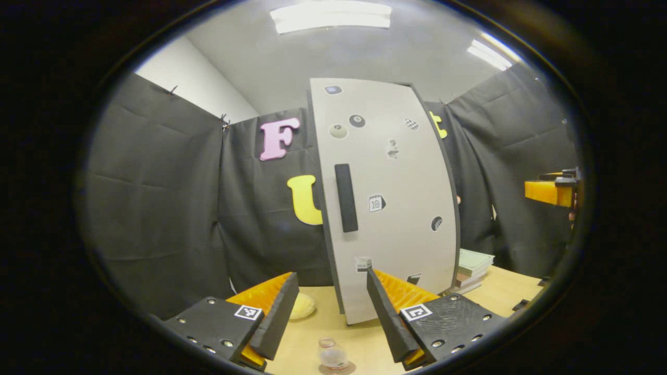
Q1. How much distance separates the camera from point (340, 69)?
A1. Its depth is about 1.680 m.

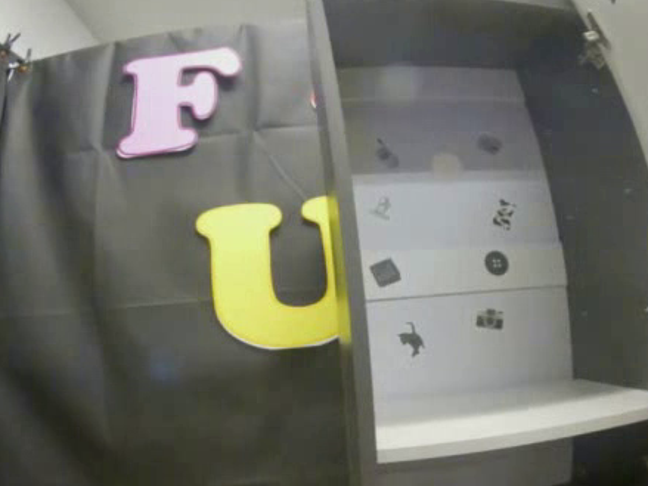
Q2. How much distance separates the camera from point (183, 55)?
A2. Its depth is about 1.102 m.

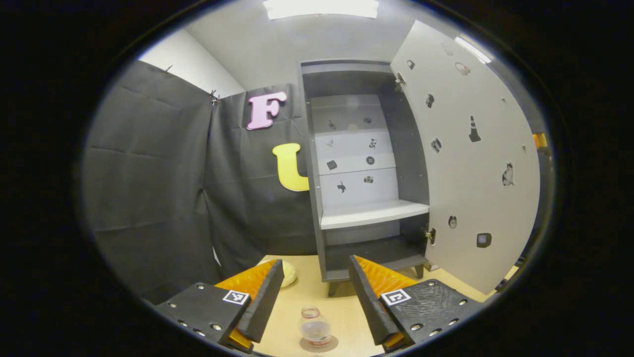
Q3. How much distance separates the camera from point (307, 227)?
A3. Its depth is about 0.878 m.

